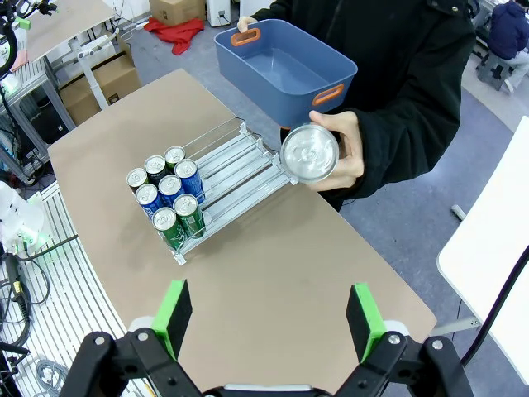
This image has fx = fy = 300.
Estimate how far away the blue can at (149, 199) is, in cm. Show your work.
True size ≈ 4.5 cm
Opposite edges: (141, 206), (158, 193)
Size in pixels = √((158 - 141)² + (206 - 193)²) = 21 px
Depth = focal length · true size / size in pixels = 300 · 4.5 / 21 = 64.3 cm
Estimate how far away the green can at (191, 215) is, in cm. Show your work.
True size ≈ 4.8 cm
Opposite edges: (180, 220), (201, 212)
Size in pixels = √((201 - 180)² + (220 - 212)²) = 22 px
Depth = focal length · true size / size in pixels = 300 · 4.8 / 22 = 65.5 cm
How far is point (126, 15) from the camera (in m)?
2.630
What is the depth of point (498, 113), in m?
2.316
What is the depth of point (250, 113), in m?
2.092
